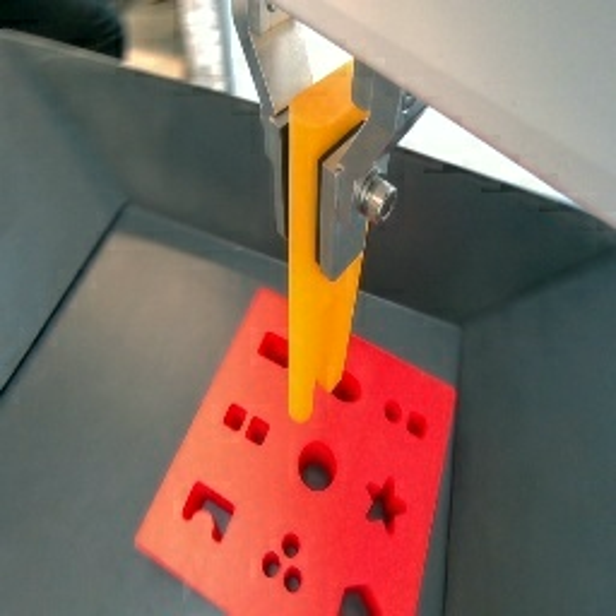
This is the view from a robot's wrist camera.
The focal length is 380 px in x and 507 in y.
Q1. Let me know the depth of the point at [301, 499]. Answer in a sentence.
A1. Measured from the camera, the point at [301, 499] is 0.335 metres away.

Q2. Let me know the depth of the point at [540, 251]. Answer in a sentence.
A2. Measured from the camera, the point at [540, 251] is 0.404 metres away.

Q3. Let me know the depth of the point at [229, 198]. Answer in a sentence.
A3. Measured from the camera, the point at [229, 198] is 0.495 metres away.

